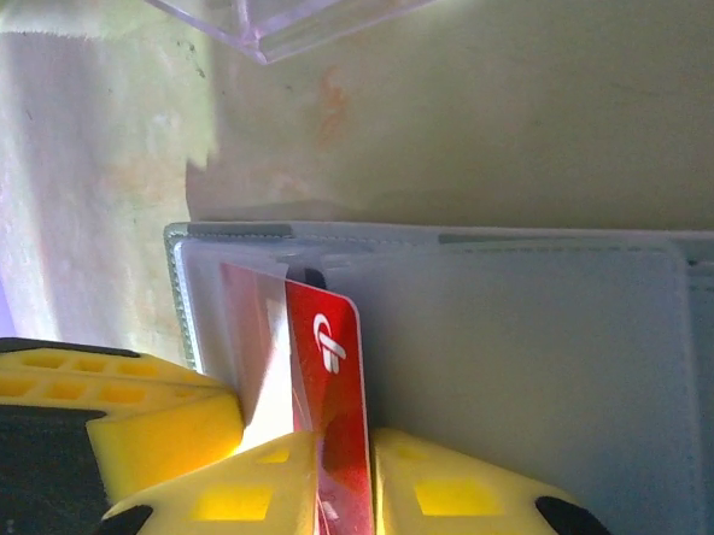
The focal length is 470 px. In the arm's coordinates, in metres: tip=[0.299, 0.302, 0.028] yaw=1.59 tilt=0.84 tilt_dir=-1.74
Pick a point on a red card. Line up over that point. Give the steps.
Red card: at (328, 340)
Going straight down, the gripper lands at: (342, 452)
Offset right in the image ~ -0.005 m
Offset up in the image ~ 0.022 m
Image right, in the arm's axes = (cos(yaw), sin(yaw)) = (cos(1.59), sin(1.59)) = (-0.019, 1.000)
Image up, in the arm's axes = (-sin(yaw), cos(yaw)) = (-1.000, -0.019)
Move = offset right * image right + offset up * image up = -0.005 * (-0.019, 1.000) + 0.022 * (-1.000, -0.019) = (-0.022, -0.005) m
Target = tip + move = (0.299, 0.302) + (-0.022, -0.005) = (0.277, 0.297) m
Distance to move = sqrt((-0.022)**2 + (-0.005)**2) = 0.023 m
Already lined up (within 0.02 m)? 0.023 >= 0.02, so no
